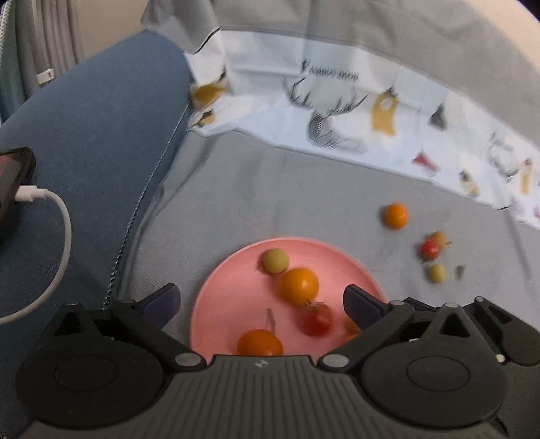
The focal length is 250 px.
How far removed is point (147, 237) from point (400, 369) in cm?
25.2

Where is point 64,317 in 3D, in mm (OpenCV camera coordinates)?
(-76, 35, 69)

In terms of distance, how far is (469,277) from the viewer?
0.295 meters

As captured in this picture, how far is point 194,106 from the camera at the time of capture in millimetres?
426

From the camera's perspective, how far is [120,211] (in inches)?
8.45

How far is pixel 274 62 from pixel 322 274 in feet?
1.381

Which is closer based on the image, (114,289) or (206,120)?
(114,289)

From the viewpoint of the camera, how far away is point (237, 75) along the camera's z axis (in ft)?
1.448

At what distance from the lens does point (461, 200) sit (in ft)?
1.324

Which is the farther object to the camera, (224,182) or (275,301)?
(224,182)

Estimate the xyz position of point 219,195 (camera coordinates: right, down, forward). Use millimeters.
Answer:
(-55, -39, 310)

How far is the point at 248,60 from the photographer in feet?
1.381

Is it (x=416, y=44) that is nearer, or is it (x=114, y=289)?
(x=114, y=289)

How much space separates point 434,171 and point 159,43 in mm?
594

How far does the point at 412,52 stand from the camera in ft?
1.242

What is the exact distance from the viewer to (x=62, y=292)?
12.3 centimetres

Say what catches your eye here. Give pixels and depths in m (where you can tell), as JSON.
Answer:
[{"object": "red tomato", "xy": [316, 319], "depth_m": 0.222}, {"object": "phone", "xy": [14, 182]}, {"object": "pink plate", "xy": [216, 290], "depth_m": 0.229}, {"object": "blue cushion", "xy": [95, 134], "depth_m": 0.176}]

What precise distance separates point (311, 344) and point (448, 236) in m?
0.307
